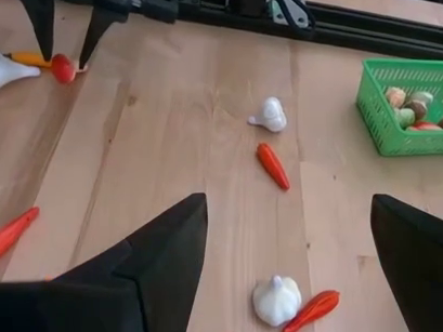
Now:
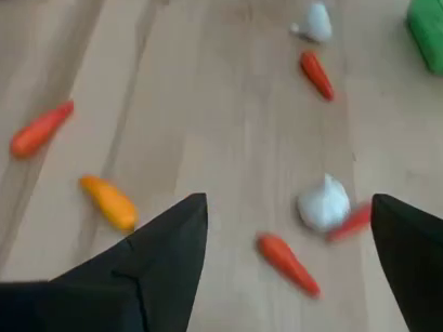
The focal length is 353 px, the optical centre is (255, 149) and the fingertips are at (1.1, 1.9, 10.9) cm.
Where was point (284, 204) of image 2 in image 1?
[240, 298]
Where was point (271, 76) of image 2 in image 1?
[229, 168]
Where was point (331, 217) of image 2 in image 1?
[284, 315]
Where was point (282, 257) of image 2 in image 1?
out of view
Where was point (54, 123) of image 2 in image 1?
[18, 231]
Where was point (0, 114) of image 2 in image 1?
out of view
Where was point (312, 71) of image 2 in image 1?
[268, 163]
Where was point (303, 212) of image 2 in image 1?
[258, 309]
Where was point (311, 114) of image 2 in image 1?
[267, 204]
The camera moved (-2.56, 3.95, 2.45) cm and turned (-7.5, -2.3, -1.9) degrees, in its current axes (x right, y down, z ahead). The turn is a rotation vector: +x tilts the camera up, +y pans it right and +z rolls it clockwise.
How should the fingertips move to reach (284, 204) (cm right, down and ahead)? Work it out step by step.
Match in image 1: (240, 298)
Lens distortion: small
Without the rotation = (240, 298) rotated by (7.5, 2.3, 1.9) degrees = (251, 246)
Parallax in y = 246 - 204 = 42 px
Pixels from centre = 246 - 149 = 97 px
Depth = (focal length * move down - pixels from centre * move ahead) / parallax = (353 * 3.95 - 97 * 2.45) / 42 = (1394.35 - 237.65) / 42 = 1156.7 / 42 = 27.5 cm
Right of the camera = (x - centre x) * depth / focal length = (284 - 255) * 27.5 / 353 = 2.3 cm
Down from the camera = (y - centre y) * depth / focal length = (204 - 149) * 27.5 / 353 = 4.3 cm
Offset = (right, down, depth) - fingertips = (2.3, 4.3, 27.5) - (1.1, 1.9, 10.9) = (1.2, 2.4, 16.6) cm
Would closing now pinch that exact spot? no
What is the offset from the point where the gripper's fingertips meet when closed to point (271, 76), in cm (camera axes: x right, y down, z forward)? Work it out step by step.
Match in image 1: (229, 168)
Lens distortion: small
Without the rotation = (229, 168) rotated by (7.5, 2.3, 1.9) degrees = (243, 121)
Parallax in y = 121 - 76 = 45 px
Pixels from centre = 121 - 149 = -28 px
Depth = (focal length * move down - pixels from centre * move ahead) / parallax = (353 * 3.95 - (-28) * 2.45) / 45 = (1394.35 - (-68.6)) / 45 = 1462.95 / 45 = 32.5 cm
Right of the camera = (x - centre x) * depth / focal length = (271 - 255) * 32.5 / 353 = 1.5 cm
Down from the camera = (y - centre y) * depth / focal length = (76 - 149) * 32.5 / 353 = -6.7 cm
Offset = (right, down, depth) - fingertips = (1.5, -6.7, 32.5) - (1.1, 1.9, 10.9) = (0.4, -8.6, 21.6) cm
Would closing now pinch that exact spot? no
